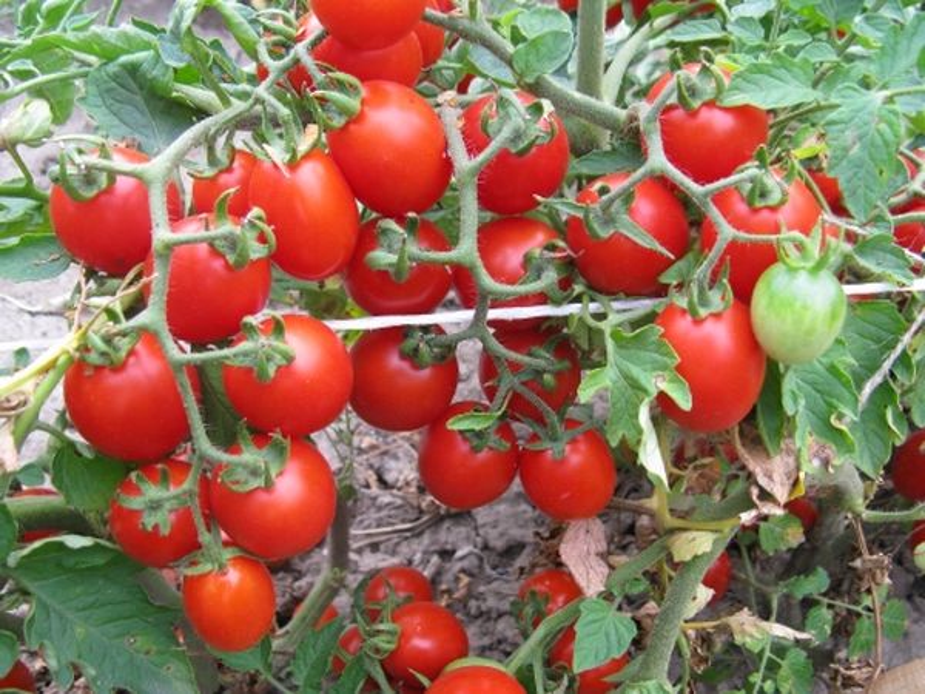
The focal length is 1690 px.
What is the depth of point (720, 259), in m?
0.636
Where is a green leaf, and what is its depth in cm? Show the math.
Location: (862, 147)
Edges: (859, 87), (867, 218)
Size in the image = √((867 − 859)² + (218 − 87)²) = 131 px
True size ≈ 4.9 cm
Distance = focal length × true size ÷ size in the image = 1690 × 4.9 ÷ 131 = 63.2 cm
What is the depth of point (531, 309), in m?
0.677
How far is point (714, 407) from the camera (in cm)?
62.7
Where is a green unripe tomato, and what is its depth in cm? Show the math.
Location: (797, 312)
Edges: (782, 363), (810, 269)
Size in the image = √((810 − 782)² + (363 − 269)²) = 98 px
True size ≈ 3.4 cm
Distance = focal length × true size ÷ size in the image = 1690 × 3.4 ÷ 98 = 58.6 cm
